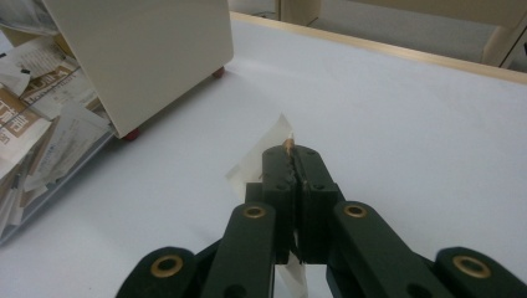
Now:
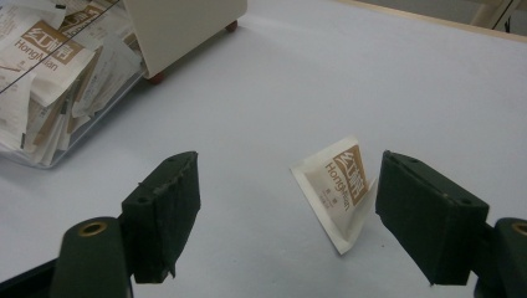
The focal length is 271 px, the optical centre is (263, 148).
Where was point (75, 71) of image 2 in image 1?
[27, 144]
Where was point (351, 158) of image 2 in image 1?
hidden
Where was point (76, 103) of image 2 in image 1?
[29, 177]
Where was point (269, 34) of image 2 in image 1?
[256, 79]
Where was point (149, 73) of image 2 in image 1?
[120, 134]
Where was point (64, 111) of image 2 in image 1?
[15, 185]
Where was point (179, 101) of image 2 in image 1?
[151, 161]
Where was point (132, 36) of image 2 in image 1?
[96, 101]
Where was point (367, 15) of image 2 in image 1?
[363, 56]
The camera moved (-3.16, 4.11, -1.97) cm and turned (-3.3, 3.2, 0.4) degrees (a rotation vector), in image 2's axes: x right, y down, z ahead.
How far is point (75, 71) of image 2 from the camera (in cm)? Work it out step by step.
Same point in image 1: (27, 144)
Lens distortion: small
Without the rotation = (27, 144) rotated by (3.3, -3.2, -0.4) degrees = (-2, 130)
Shift in x = -2 - 75 = -77 px
Pixels from centre = -2 - 263 = -265 px
Depth = (focal length · move right - pixels from centre · move ahead) / shift = (271 · (-3.16) - (-265) · (-1.97)) / (-77) = (-856.36 - 522.05) / (-77) = -1378.41 / (-77) = 17.9 cm
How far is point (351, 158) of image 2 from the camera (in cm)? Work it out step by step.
Same point in image 1: hidden, so can't triangulate
Estimated depth ≈ 17.2 cm
